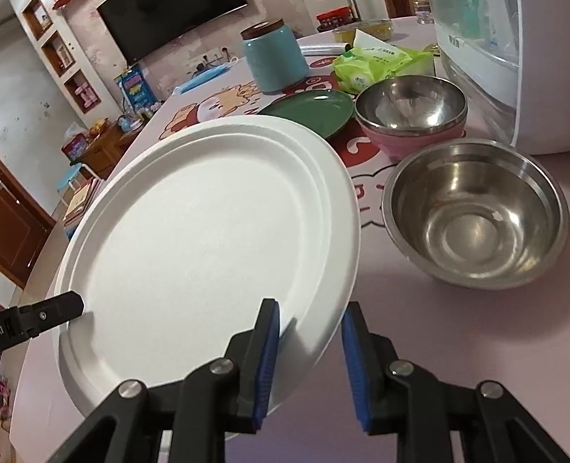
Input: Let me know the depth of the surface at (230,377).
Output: Roughly 2.9 in.
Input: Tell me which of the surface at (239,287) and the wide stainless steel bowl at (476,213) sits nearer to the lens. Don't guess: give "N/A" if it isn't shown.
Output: The surface at (239,287).
